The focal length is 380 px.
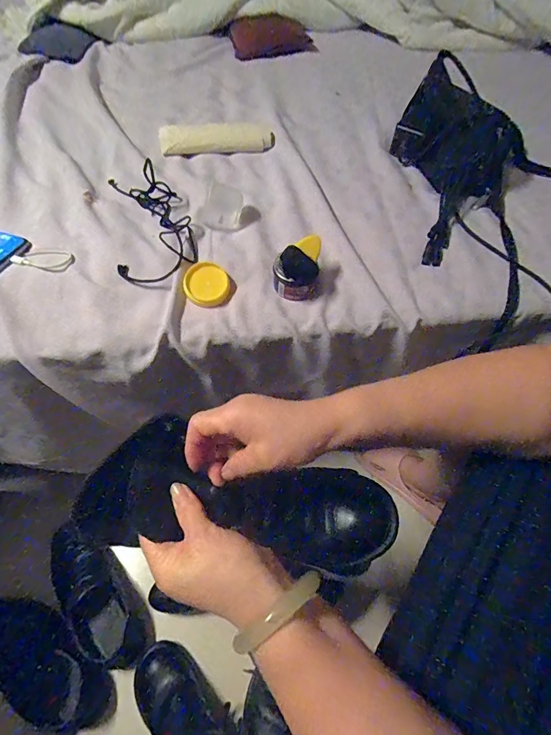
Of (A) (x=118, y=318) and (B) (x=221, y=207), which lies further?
(B) (x=221, y=207)

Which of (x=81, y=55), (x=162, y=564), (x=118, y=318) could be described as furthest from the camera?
(x=81, y=55)

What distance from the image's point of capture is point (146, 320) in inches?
18.05

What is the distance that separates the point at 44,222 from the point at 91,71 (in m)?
0.468

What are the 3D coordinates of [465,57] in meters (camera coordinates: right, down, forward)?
(0.414, -0.676, 0.824)

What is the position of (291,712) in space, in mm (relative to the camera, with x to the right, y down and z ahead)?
(10, 220, 242)

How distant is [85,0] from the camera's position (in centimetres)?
80.3

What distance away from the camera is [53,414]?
0.530 metres

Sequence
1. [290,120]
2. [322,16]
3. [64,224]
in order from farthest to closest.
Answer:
1. [322,16]
2. [290,120]
3. [64,224]

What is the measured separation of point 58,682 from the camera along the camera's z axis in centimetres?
61.9

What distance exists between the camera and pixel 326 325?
0.471m

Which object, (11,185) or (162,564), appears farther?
(11,185)

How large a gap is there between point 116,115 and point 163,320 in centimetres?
47.7

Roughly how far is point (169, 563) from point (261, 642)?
0.271 ft

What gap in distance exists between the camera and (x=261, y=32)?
0.891m

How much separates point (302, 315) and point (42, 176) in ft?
1.512

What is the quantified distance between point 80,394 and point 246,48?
93.2 cm

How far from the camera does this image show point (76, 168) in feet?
1.894

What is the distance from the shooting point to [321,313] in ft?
1.550

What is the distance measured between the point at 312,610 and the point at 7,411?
48.8 centimetres

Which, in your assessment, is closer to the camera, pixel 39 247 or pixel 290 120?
pixel 39 247

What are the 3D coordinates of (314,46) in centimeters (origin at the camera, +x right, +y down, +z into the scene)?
(8.9, -72.4, 85.4)

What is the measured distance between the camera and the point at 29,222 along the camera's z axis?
523 mm
